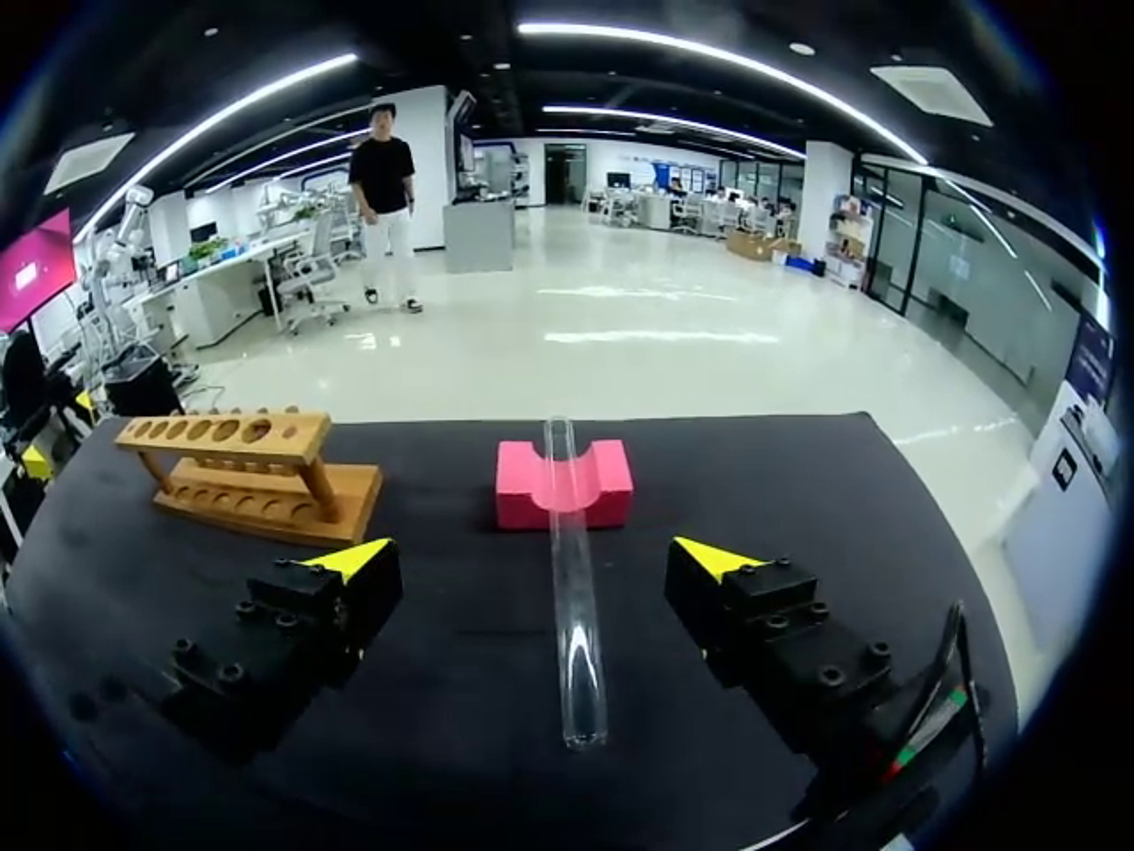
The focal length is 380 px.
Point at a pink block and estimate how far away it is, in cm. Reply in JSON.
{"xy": [525, 495], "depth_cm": 20.9}
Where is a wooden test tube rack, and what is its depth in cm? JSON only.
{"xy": [250, 474], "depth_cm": 22.8}
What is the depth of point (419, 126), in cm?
349.2
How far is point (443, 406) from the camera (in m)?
1.71
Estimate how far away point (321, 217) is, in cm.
247.4
